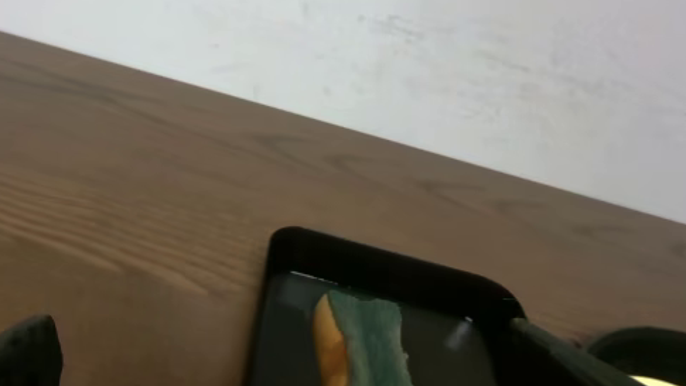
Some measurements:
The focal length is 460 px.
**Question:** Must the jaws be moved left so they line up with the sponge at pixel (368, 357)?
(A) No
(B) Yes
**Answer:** (A) No

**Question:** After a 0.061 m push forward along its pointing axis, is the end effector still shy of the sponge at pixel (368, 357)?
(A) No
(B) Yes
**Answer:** (B) Yes

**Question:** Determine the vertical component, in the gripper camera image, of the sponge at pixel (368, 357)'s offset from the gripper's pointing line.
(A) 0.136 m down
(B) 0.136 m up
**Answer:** (A) 0.136 m down

